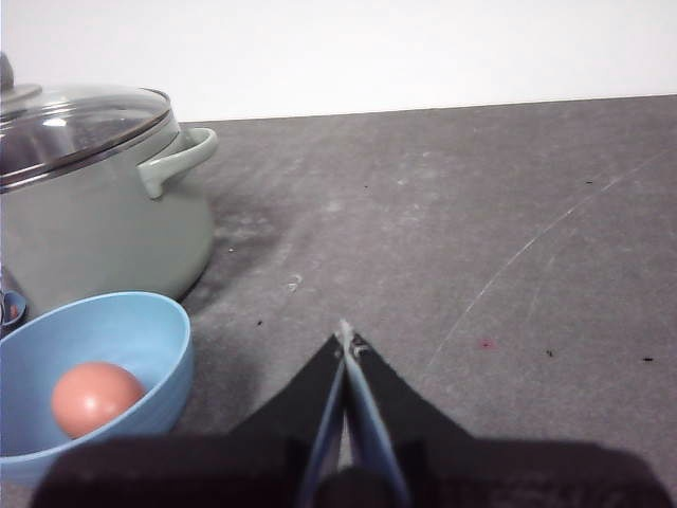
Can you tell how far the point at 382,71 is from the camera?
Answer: 738mm.
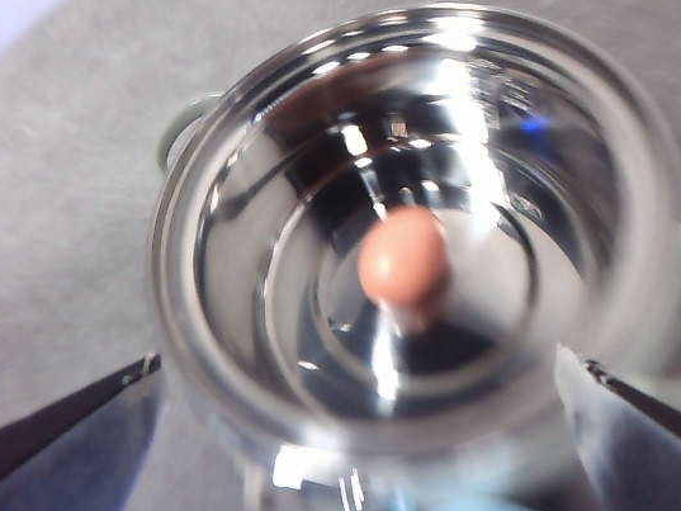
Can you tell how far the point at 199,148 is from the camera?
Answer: 293mm.
